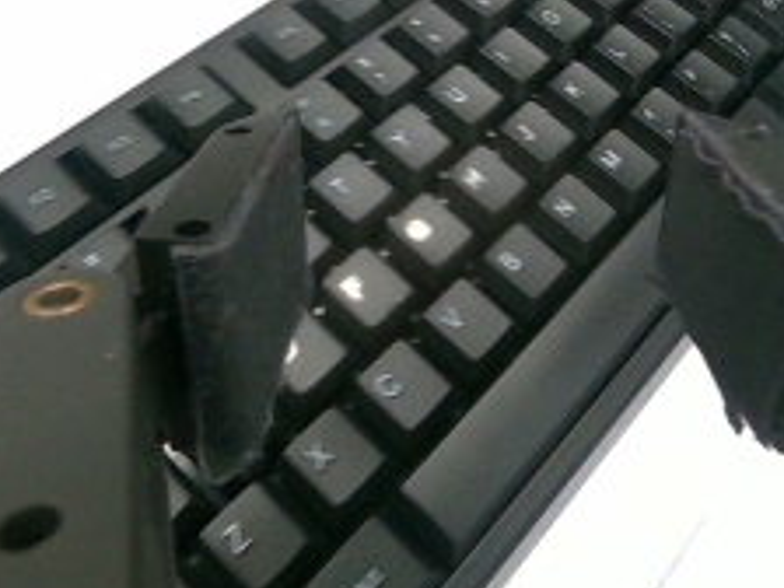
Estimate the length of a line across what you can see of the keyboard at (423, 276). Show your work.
Actual span ≈ 12.9 cm
Edges: (255, 13), (558, 488)
Span in the image = √((558 - 255)² + (488 - 13)²) = 563 px
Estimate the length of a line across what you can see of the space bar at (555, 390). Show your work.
Actual span ≈ 1.5 cm
Edges: (520, 360), (578, 410)
Span in the image = √((578 - 520)² + (410 - 360)²) = 77 px
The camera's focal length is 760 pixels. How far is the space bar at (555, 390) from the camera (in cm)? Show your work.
Distance from the camera = focal length · actual span / span in the image = 760 · 1.5 / 77 = 14.8 cm
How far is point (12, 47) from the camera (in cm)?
19.7
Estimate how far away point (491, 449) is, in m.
0.14
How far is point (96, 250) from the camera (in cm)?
14.9
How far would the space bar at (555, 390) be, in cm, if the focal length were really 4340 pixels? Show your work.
Distance from the camera = focal length · actual span / span in the image = 4340 · 1.5 / 77 = 84.5 cm
